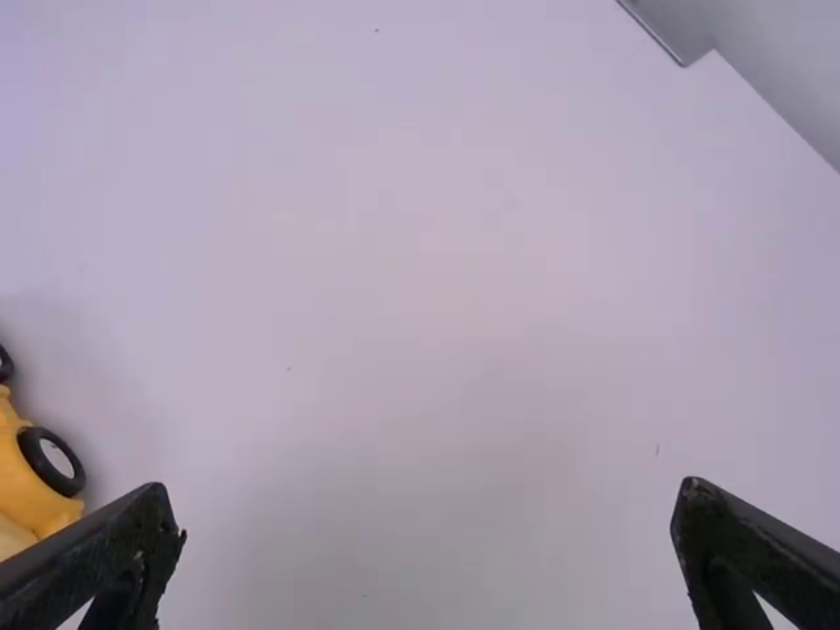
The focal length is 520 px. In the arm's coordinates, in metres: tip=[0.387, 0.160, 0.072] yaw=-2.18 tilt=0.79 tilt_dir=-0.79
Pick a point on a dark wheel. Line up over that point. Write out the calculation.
Dark wheel: pixel (47, 453)
Where the gripper would land: (374, 502)
Offset right in the picture ≈ -0.109 m
Offset up in the picture ≈ 0.015 m
Picture right, in the arm's axes = (cos(yaw), sin(yaw)) = (cos(-2.18), sin(-2.18)) = (-0.572, -0.820)
Picture up, in the arm's axes = (-sin(yaw), cos(yaw)) = (0.820, -0.572)
Move = offset right * picture right + offset up * picture up = -0.109 * (-0.572, -0.820) + 0.015 * (0.820, -0.572) = (0.075, 0.081) m
Goal = tip + move = (0.387, 0.160) + (0.075, 0.081) = (0.462, 0.241) m
Distance to move = sqrt(0.075^2 + 0.081^2) = 0.110 m
Lined up before moving (within 0.02 m)? 0.110 >= 0.02, so no
